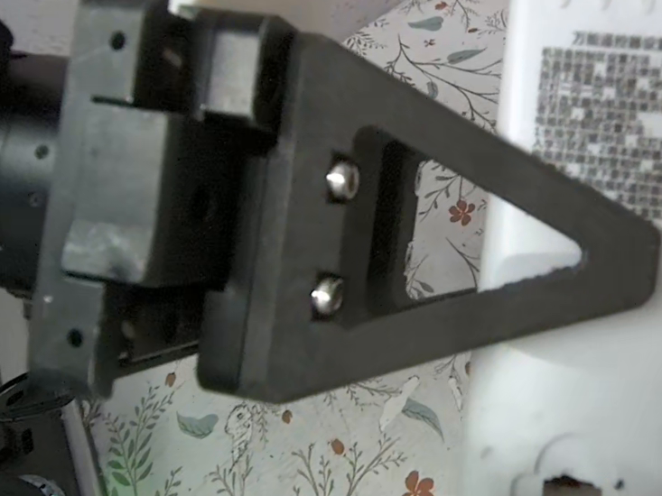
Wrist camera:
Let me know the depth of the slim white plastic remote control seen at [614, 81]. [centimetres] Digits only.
11.5
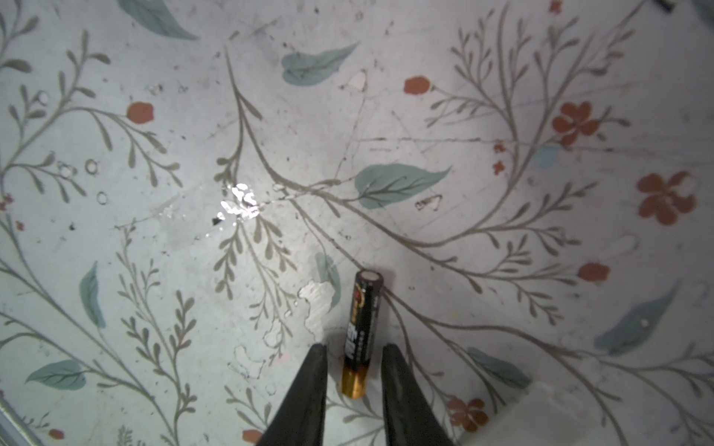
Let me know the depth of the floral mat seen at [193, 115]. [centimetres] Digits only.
9.1
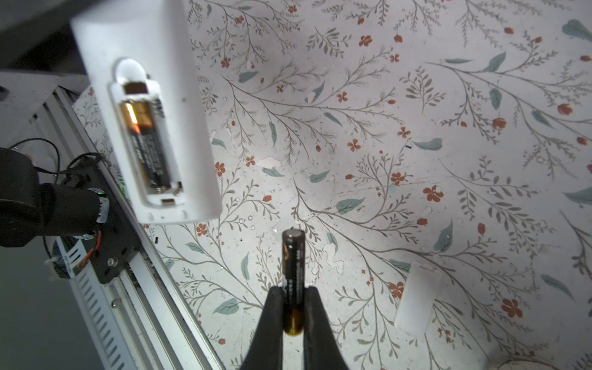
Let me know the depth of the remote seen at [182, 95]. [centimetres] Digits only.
10.0
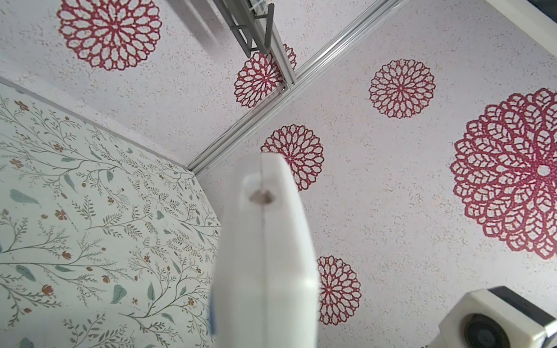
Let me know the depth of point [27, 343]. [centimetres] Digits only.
25.3
